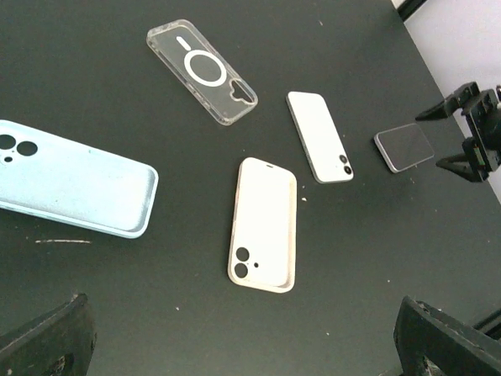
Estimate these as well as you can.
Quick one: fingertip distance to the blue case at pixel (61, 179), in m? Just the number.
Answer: 0.263
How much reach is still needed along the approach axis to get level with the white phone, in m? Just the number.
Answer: 0.398
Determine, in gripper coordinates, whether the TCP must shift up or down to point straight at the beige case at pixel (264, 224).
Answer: down
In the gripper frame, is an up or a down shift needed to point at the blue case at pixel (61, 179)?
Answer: down
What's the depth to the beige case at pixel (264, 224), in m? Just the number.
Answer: 0.375
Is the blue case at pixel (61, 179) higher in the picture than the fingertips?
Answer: yes
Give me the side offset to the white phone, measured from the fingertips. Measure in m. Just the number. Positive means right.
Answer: 0.102
